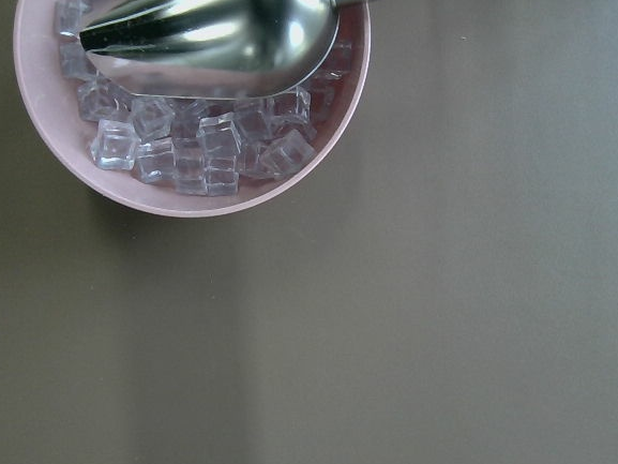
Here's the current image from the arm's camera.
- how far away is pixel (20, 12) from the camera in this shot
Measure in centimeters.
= 27.4
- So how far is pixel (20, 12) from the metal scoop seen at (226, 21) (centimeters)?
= 11.9
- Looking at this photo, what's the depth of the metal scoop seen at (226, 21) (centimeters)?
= 26.1
